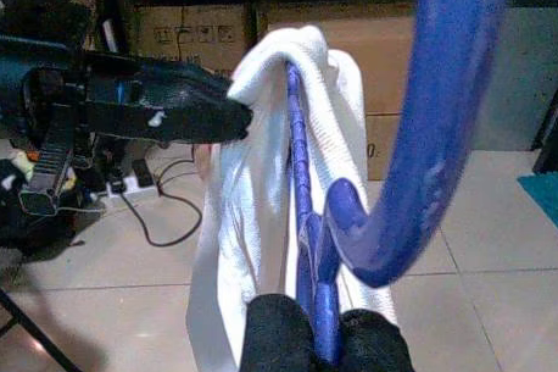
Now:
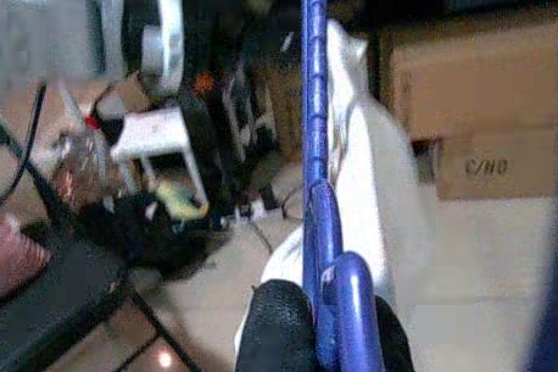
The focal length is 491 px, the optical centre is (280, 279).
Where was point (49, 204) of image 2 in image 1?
out of view
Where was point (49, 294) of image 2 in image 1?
out of view
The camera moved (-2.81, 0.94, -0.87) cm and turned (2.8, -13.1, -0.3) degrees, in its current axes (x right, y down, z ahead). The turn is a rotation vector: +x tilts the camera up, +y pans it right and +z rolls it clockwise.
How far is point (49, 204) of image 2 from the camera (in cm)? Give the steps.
Match in image 1: out of view, so can't triangulate
Estimated depth ≈ 97.2 cm
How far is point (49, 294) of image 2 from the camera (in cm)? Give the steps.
Match in image 1: out of view, so can't triangulate
Estimated depth ≈ 86.2 cm
